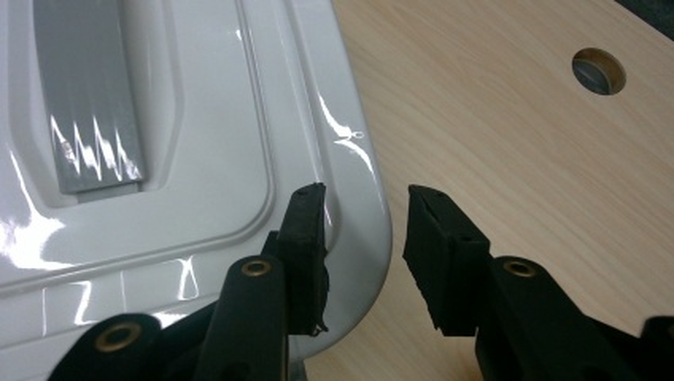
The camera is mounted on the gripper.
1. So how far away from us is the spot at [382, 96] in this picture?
I'd estimate 27.7cm.
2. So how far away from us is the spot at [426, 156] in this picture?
I'd estimate 26.5cm.
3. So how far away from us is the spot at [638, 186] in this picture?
I'd estimate 27.4cm.
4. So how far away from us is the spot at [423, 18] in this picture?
I'd estimate 30.5cm.
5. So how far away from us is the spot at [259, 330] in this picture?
I'd estimate 5.3cm.
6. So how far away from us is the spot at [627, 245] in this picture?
I'd estimate 25.8cm.
